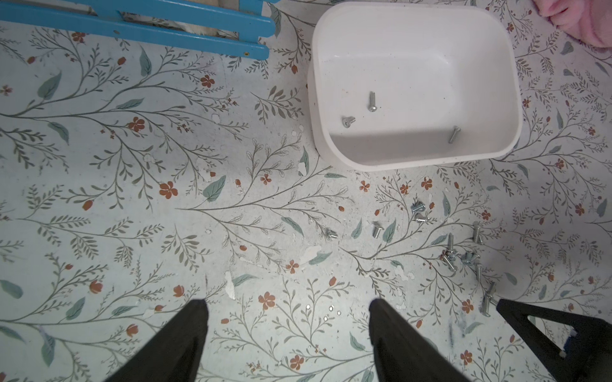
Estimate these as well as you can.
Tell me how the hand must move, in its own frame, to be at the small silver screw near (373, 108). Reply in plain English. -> In the gripper's frame, the offset from the fingertips to the small silver screw near (373, 108) is 4.0 in right, 2.0 in up and 8.9 in forward.
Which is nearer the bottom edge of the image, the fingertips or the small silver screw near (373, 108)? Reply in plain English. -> The fingertips are nearer the bottom of the image than the small silver screw near (373, 108).
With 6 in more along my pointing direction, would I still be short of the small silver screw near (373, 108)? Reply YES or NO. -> YES
